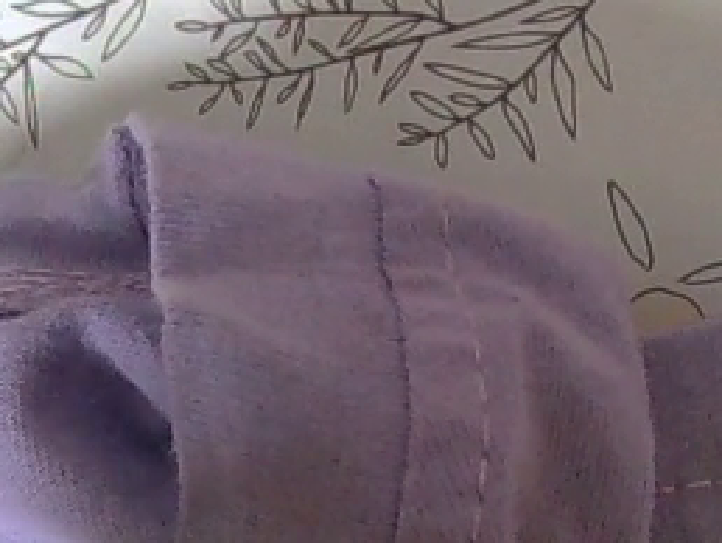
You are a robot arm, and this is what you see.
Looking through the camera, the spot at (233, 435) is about 84 mm away.
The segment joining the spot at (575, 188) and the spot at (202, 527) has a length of 53 mm.
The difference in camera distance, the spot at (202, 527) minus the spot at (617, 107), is -28 mm.
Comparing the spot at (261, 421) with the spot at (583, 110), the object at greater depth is the spot at (583, 110).
